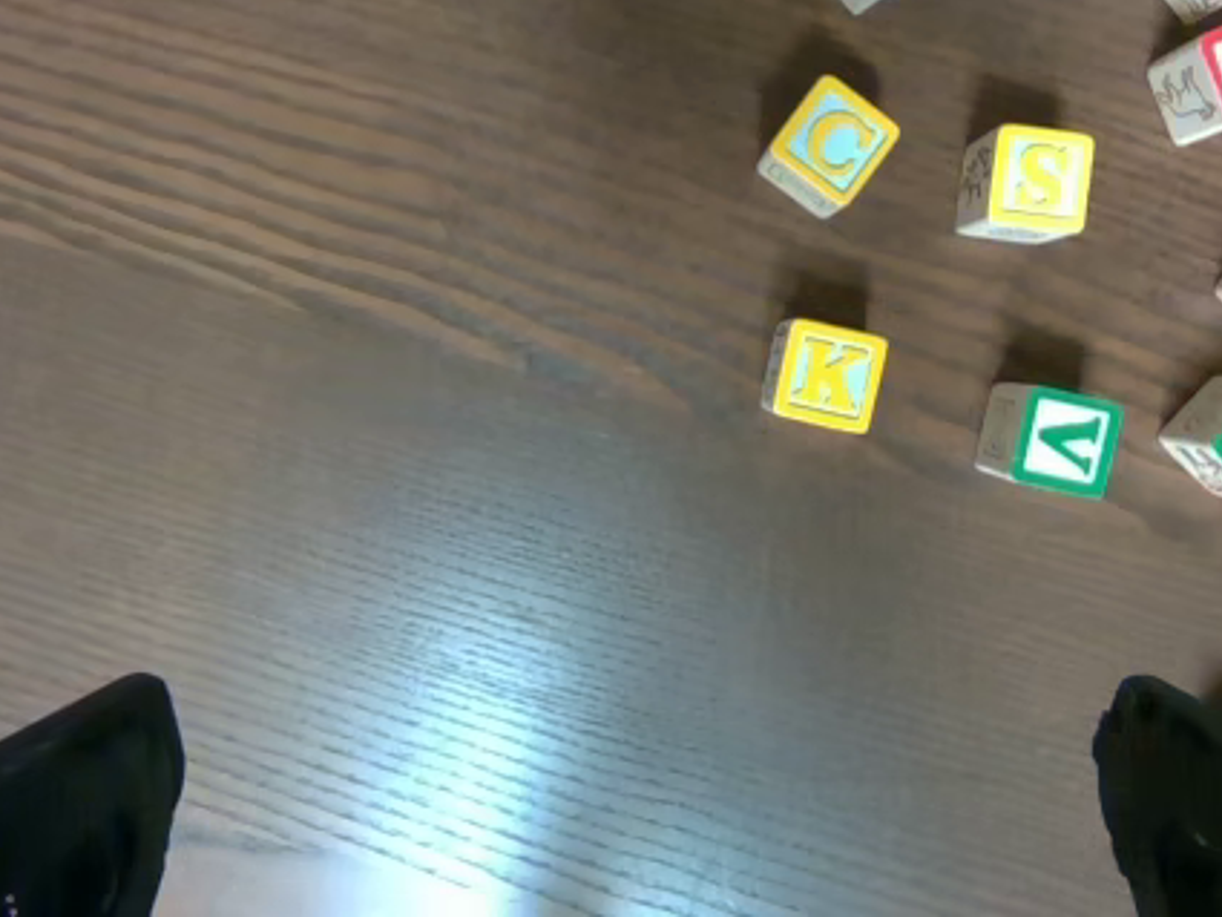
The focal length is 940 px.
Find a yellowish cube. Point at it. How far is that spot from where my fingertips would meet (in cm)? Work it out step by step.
Where the fingertips would meet: at (621, 730), depth ≈ 9.5 cm
Yellowish cube: at (826, 369), depth ≈ 28.5 cm
Ahead = object depth - fingertip depth = 28.5 - 9.5 = 19.0 cm
Right of the fingertips ≈ 6.1 cm
Down from the fingertips ≈ -4.3 cm
Straight-line distance = √(ahead² + right² + down²) = √(19.0² + 6.1² + (-4.3)²) = 20.4 cm
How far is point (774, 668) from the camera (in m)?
0.321
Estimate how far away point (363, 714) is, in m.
0.322
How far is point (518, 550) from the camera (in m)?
0.319
